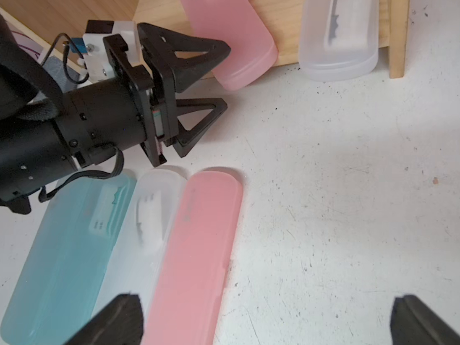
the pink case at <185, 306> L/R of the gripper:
left
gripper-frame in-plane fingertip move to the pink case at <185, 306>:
left: 0.091 m, then down: 0.179 m
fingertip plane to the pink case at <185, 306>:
0.133 m
